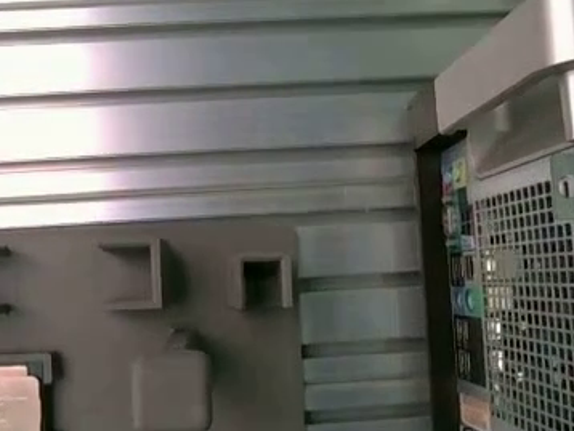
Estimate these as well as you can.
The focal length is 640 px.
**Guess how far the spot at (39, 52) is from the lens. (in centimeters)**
37.9

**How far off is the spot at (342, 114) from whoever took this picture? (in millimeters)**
397

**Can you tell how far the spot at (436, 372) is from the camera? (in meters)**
0.371

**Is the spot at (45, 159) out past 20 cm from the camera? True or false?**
True

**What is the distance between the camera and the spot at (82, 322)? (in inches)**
14.2

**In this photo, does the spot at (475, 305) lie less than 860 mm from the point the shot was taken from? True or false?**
True

